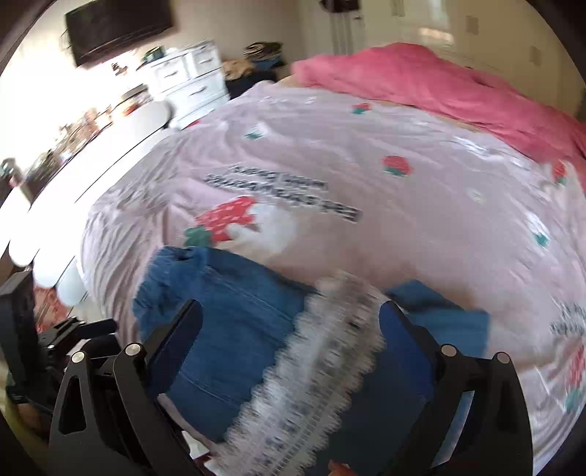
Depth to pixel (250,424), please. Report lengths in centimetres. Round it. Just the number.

13

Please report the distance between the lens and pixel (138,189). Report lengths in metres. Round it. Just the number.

0.39

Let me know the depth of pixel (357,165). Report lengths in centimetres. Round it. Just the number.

34

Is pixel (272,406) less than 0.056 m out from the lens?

No

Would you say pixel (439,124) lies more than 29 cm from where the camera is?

Yes

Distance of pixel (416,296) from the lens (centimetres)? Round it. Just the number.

18

